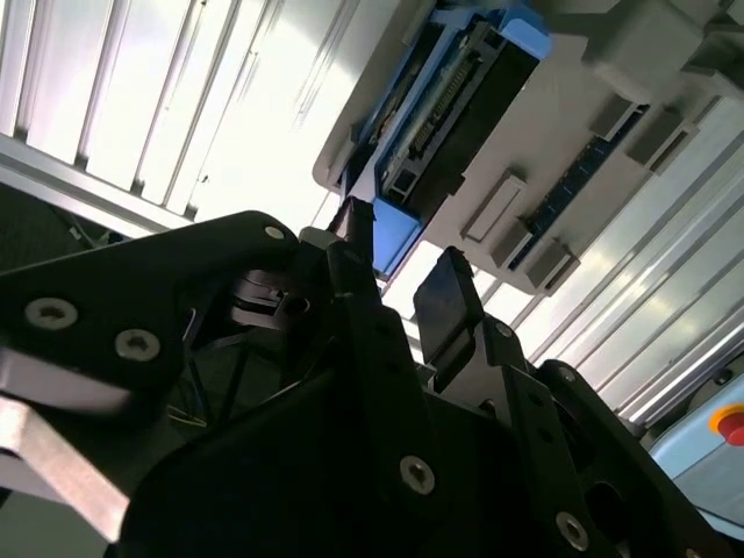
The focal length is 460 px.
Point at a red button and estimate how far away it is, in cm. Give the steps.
Pixel: (732, 424)
Edge pixels: (730, 415), (730, 444)
Span in the image = 444 − 415 = 29 px
True span ≈ 2.5 cm
Distance from the camera = focal length × true span ÷ span in the image = 460 × 2.5 ÷ 29 = 39.7 cm
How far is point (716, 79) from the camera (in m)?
0.261
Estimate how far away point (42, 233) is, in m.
1.239
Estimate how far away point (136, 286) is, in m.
0.078
